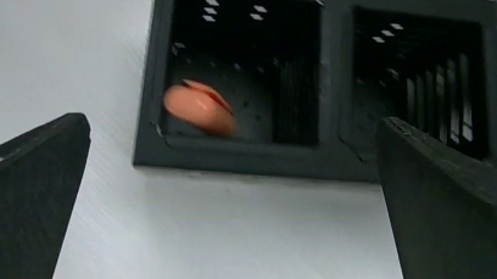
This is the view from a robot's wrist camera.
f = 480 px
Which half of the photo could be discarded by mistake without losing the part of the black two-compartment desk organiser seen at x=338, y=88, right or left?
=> Left
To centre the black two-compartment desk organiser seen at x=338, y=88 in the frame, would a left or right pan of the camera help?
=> Right
